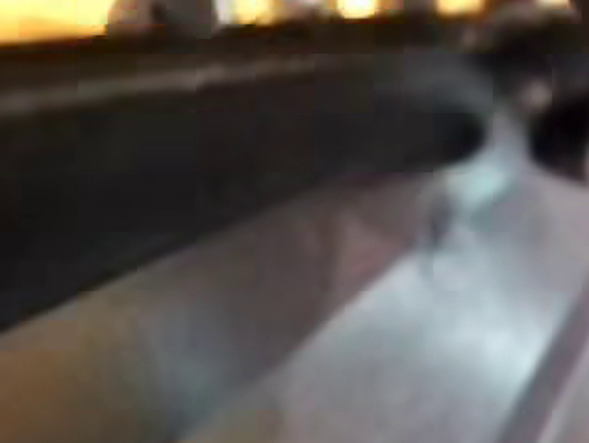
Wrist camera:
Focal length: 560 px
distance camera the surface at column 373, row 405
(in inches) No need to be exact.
4 in.
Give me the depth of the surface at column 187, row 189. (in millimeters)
64 mm.
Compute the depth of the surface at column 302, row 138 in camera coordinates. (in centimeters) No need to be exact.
7 cm.
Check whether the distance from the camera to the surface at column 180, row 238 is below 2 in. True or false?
False.
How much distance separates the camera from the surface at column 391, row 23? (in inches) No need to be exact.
3 in.
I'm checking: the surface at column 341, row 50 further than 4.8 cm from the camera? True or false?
True.
